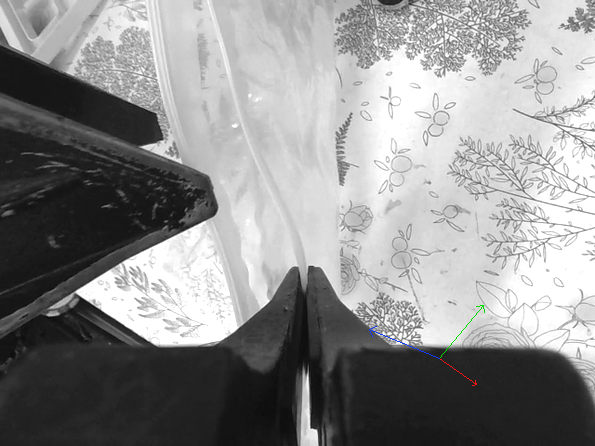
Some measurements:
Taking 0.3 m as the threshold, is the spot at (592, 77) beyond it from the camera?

nope

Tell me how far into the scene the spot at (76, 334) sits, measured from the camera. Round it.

The camera is 0.36 m from the spot at (76, 334).

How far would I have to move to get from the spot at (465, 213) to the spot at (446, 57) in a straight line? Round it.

~0.10 m

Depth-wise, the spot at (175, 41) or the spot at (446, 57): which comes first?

The spot at (446, 57), by the look of it.

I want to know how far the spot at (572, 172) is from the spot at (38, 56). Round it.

Looks like 0.42 m.

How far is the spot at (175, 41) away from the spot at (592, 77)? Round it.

Looks like 0.30 m.

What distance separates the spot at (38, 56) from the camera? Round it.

Roughly 0.36 m.

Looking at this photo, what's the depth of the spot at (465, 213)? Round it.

Somewhere near 0.24 m.

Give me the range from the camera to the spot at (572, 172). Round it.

The camera is 0.22 m from the spot at (572, 172).

